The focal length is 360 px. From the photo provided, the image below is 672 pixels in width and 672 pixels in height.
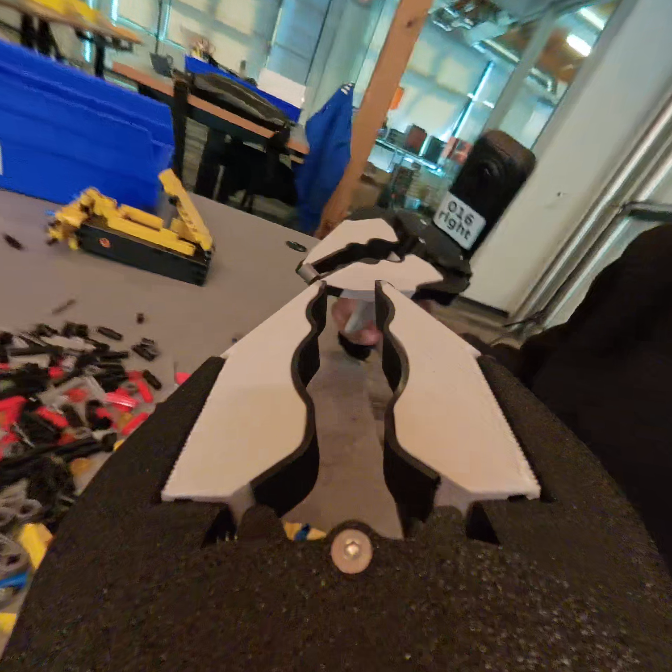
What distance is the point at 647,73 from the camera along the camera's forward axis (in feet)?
7.300

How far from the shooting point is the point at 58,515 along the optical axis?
160 mm

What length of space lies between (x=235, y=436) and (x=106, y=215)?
337mm

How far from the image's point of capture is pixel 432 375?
0.289 feet

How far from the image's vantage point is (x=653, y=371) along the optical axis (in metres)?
0.259

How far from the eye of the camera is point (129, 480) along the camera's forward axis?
0.068 metres

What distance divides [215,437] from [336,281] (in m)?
0.120

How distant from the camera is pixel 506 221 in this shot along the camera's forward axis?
2.844 metres

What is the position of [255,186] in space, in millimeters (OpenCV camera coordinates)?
(-411, -786, 1859)

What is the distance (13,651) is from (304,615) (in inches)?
1.47

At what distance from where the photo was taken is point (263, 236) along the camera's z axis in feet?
1.743

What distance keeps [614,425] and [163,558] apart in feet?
1.051

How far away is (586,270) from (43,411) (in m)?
3.370

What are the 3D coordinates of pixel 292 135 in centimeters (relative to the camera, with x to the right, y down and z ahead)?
(-19.6, -93.5, 164.0)

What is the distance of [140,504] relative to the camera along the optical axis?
0.065 meters

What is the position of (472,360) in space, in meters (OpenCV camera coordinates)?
(0.036, 0.006, 0.093)

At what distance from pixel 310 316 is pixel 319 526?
0.475 ft

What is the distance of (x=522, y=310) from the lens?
3154mm
